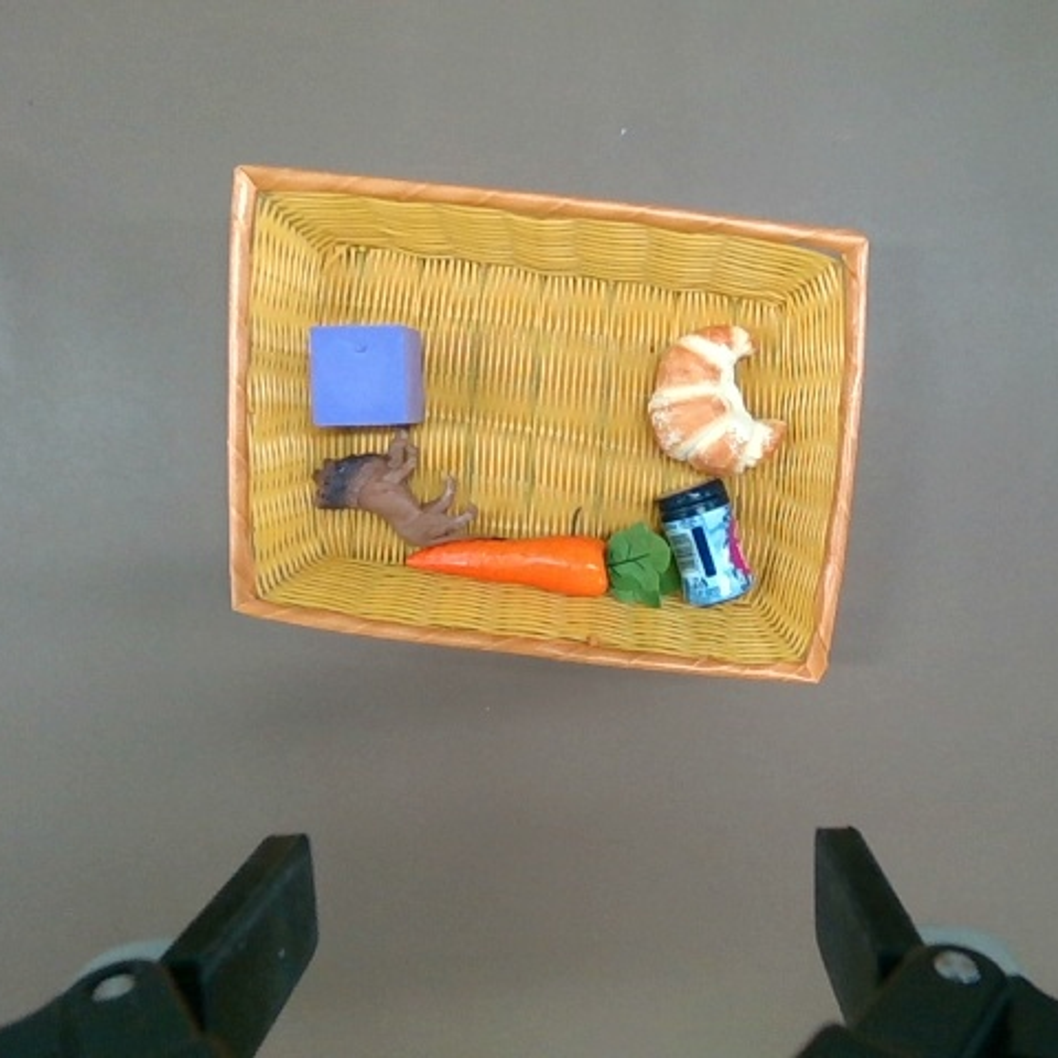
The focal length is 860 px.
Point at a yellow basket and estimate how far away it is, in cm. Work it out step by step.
Location: (247, 397)
Edge pixels: (230, 394), (854, 459)
Apparent size = sqrt((854 - 230)^2 + (459 - 394)^2) = 627 px
Physical size ≈ 39.7 cm
Depth = focal length * physical size / apparent size = 860 * 39.7 / 627 = 54.5 cm
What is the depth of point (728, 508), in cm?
57.4
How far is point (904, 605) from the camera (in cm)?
61.2
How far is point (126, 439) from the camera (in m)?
0.607
